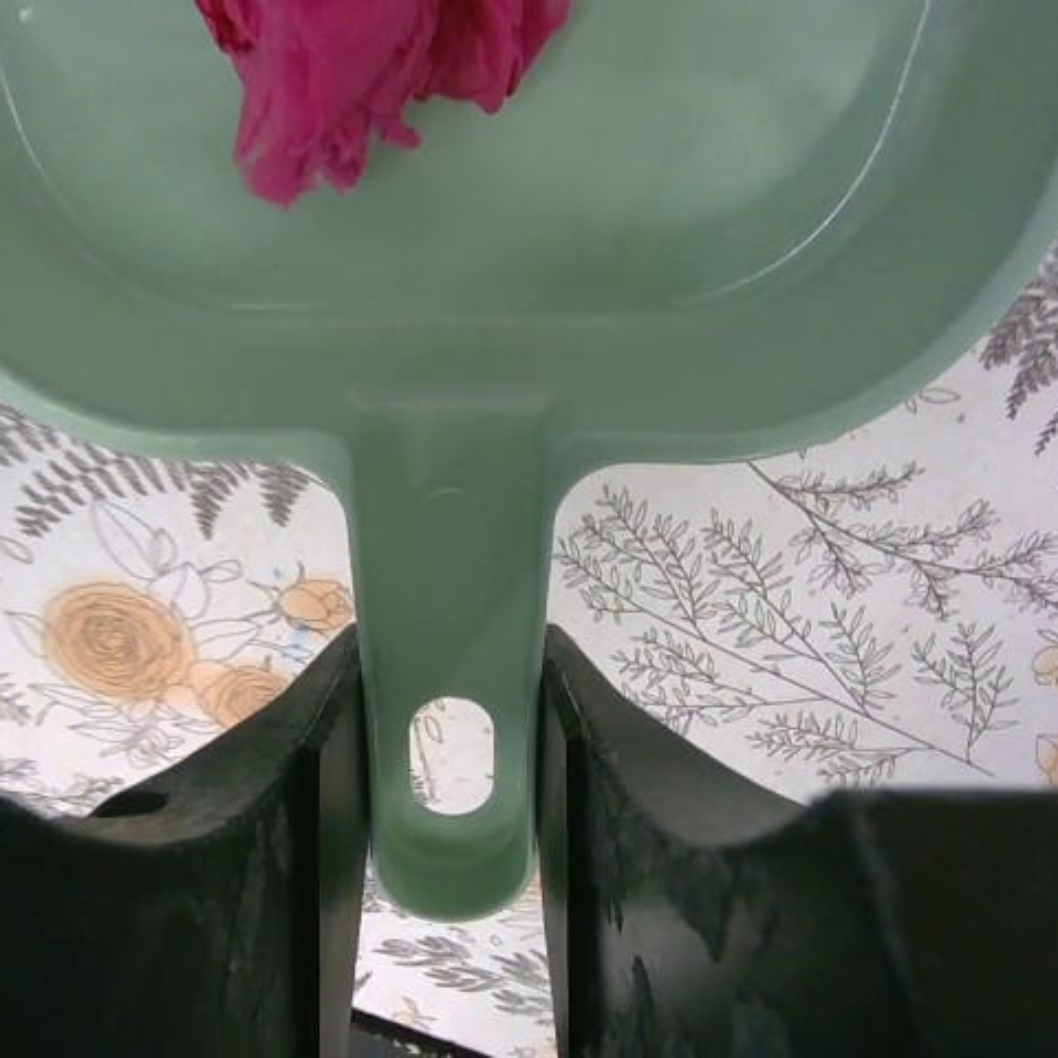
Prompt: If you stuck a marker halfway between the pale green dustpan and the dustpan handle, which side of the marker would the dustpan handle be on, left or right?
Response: left

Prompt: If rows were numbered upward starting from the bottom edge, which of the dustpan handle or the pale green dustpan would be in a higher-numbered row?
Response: the pale green dustpan

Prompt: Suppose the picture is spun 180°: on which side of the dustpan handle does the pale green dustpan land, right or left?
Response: left

